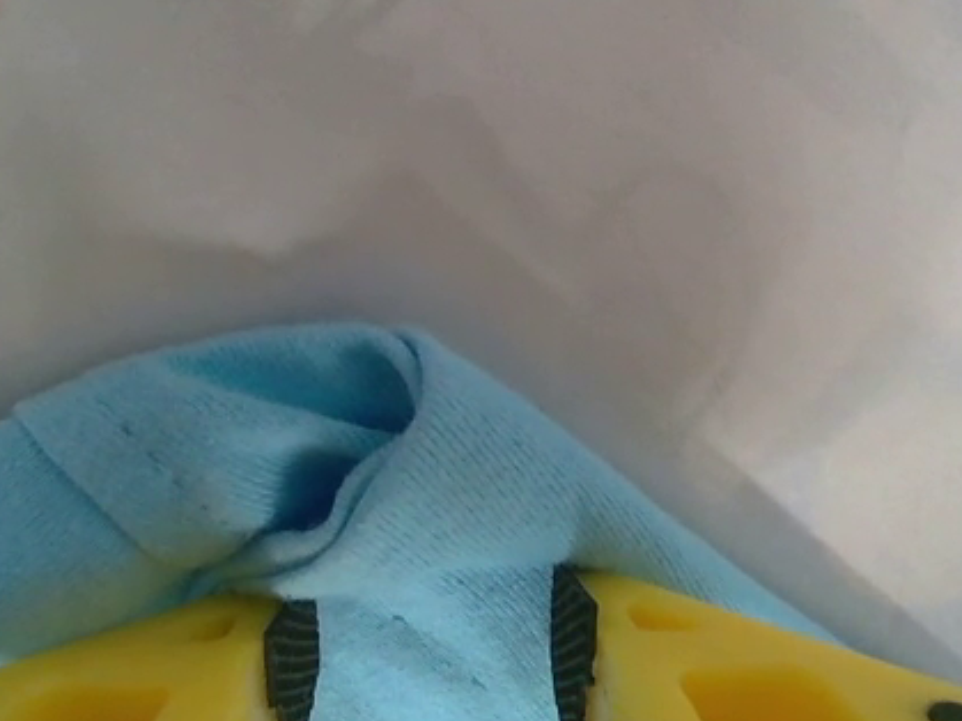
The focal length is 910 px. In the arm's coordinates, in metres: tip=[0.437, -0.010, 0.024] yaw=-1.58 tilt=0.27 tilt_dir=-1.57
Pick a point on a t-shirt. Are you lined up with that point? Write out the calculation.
T-shirt: pixel (412, 513)
Going straight down, the gripper lands at: (427, 617)
Error right in the image ~ -0.003 m
Error up in the image ~ 0.019 m
Image right, in the arm's axes = (cos(yaw), sin(yaw)) = (cos(-1.58), sin(-1.58)) = (-0.009, -1.000)
Image up, in the arm's axes = (-sin(yaw), cos(yaw)) = (1.000, -0.009)
Move = error right * image right + error up * image up = -0.003 * (-0.009, -1.000) + 0.019 * (1.000, -0.009) = (0.019, 0.003) m
New position = tip + move = (0.437, -0.010) + (0.019, 0.003) = (0.456, -0.007) m
Length of the move = sqrt(0.019**2 + 0.003**2) = 0.019 m
Lined up (within 0.02 m)? 0.019 < 0.02, so yes
